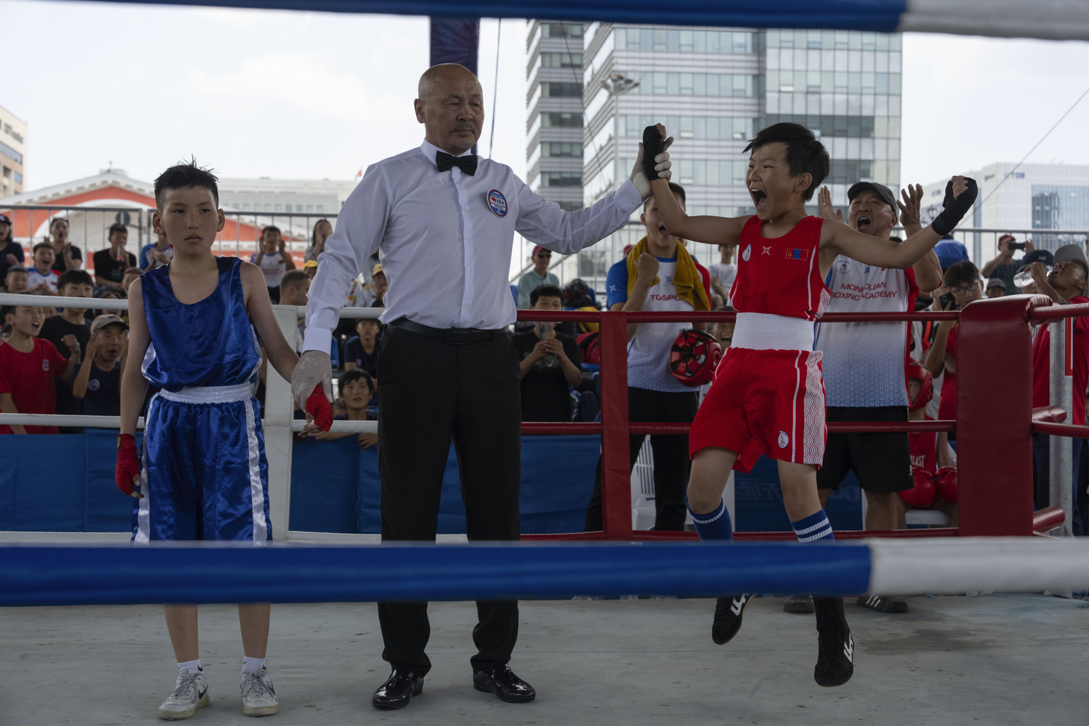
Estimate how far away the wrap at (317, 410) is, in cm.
347.0
